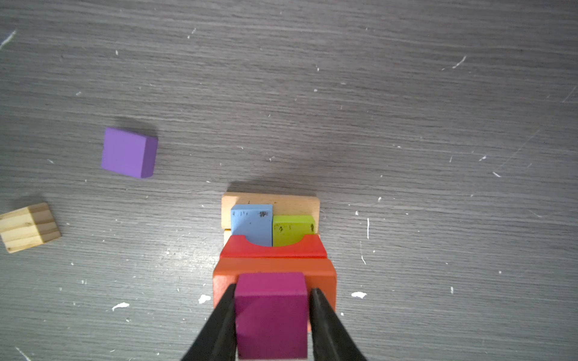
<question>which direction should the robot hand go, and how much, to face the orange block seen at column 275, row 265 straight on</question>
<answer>left: 0 millimetres and up: 6 millimetres</answer>
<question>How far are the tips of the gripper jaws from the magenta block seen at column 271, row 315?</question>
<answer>13 millimetres</answer>
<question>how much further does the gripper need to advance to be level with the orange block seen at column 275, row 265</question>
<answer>12 millimetres</answer>
